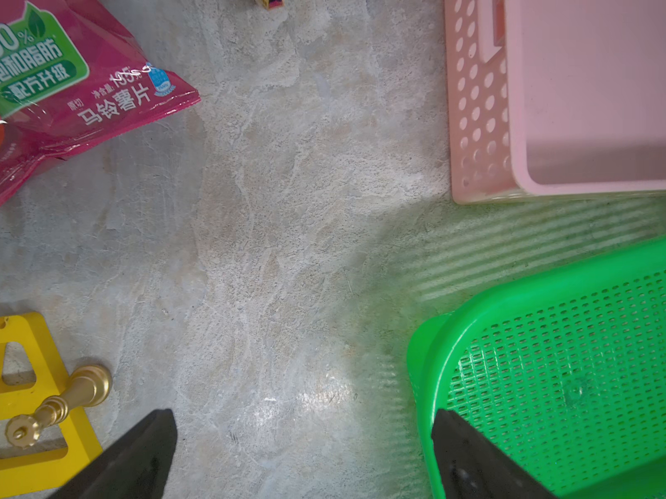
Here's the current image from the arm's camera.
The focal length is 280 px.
Between the brass knob and the image centre, which has the larger pixel x-coordinate, the object or the centre?
The centre.
To slide the brass knob toward the centre of the photo, which side of it should I push, right or left?
Left.
